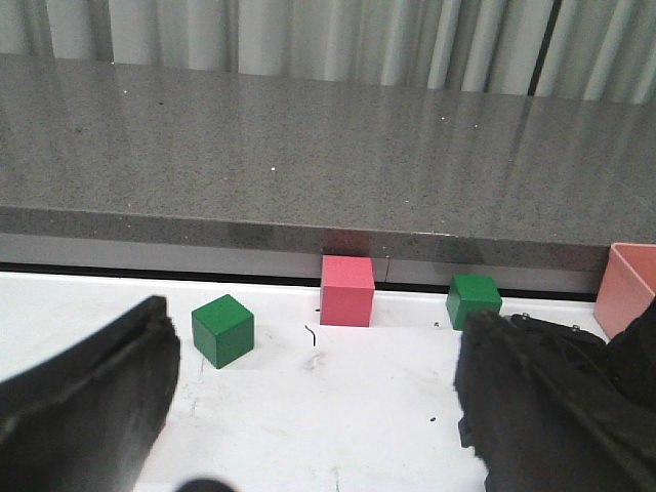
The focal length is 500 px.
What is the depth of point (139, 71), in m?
1.093
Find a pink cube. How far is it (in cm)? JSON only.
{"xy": [346, 276], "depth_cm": 58.6}
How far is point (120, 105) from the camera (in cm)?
90.7
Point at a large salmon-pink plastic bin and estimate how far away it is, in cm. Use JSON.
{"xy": [627, 289], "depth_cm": 57.4}
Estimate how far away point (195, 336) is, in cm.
54.5
